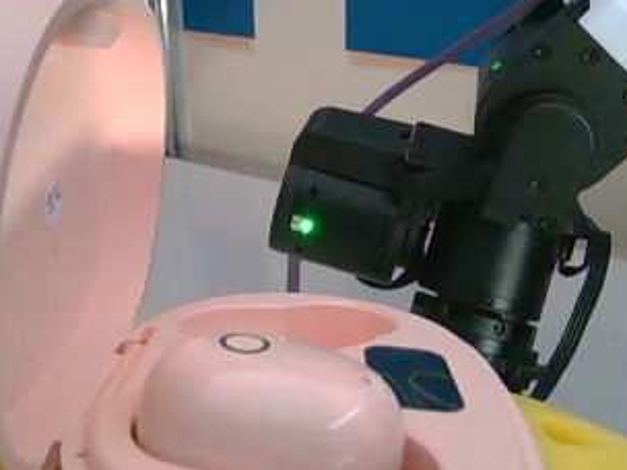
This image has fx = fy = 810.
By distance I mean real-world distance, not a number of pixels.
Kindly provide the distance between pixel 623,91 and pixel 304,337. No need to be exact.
25 centimetres

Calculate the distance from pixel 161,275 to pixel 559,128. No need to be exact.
44 centimetres

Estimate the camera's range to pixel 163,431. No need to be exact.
6 centimetres

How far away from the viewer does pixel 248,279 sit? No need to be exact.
67 centimetres

